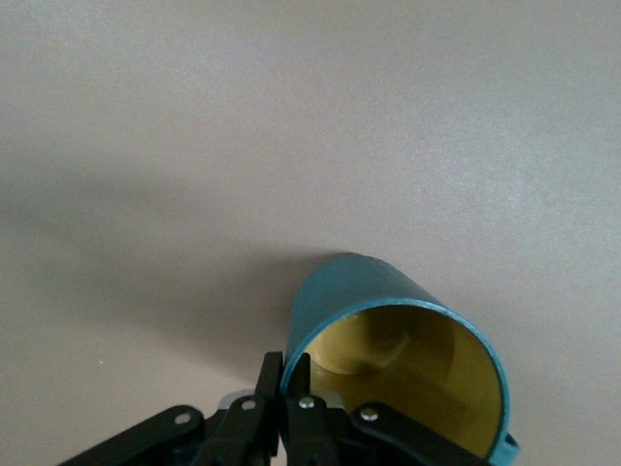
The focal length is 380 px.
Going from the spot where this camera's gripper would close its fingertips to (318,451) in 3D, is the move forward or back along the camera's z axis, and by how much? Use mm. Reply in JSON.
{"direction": "back", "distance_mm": 77}

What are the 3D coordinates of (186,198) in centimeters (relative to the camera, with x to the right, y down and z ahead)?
(-7.1, -2.0, 21.0)

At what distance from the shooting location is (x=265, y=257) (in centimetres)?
21.7

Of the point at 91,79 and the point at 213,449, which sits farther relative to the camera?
the point at 91,79

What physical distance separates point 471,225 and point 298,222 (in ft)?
0.33

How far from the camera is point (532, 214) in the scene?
0.22 m

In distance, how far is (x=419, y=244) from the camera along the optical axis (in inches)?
8.57

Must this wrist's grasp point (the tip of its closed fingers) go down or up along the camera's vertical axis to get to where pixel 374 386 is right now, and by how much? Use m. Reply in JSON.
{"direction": "down", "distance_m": 0.025}

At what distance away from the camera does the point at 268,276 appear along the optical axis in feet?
0.72

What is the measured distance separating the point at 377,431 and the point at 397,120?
0.525ft

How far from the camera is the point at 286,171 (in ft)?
0.69

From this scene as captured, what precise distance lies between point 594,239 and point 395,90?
0.501 ft

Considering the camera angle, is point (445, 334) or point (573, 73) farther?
point (573, 73)

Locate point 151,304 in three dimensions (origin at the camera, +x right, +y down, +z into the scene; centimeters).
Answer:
(-9.5, 4.1, 22.0)

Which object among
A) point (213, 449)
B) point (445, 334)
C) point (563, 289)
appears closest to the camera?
point (213, 449)

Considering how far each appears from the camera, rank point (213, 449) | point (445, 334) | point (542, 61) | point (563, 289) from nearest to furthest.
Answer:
1. point (213, 449)
2. point (445, 334)
3. point (542, 61)
4. point (563, 289)

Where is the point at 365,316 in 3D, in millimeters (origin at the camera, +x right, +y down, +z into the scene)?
(30, 48, 218)

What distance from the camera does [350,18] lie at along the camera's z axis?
19.8 cm

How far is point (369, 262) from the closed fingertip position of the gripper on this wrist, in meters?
0.07

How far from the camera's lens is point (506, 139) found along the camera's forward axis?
211mm

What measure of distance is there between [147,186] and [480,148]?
188mm

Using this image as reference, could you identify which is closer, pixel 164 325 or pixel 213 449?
pixel 213 449

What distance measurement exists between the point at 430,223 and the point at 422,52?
9.4 centimetres

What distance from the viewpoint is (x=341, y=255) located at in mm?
218

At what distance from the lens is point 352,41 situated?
0.656 ft

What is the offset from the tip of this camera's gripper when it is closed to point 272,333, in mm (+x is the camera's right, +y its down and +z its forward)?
(-14, -1, 61)

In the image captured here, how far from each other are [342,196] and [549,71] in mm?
135
